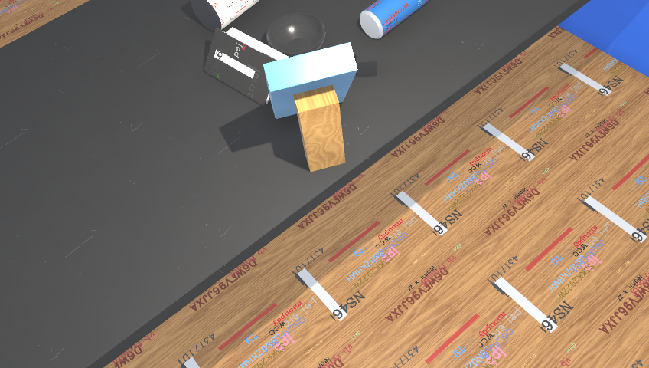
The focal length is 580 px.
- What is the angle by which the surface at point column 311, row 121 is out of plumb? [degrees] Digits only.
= 0
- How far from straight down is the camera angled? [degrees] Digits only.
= 35
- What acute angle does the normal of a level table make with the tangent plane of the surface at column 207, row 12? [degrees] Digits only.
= 1
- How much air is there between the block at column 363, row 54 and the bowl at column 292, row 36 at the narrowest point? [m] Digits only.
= 0.059
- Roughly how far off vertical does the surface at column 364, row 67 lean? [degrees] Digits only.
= 0
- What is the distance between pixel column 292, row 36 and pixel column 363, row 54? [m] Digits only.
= 0.151
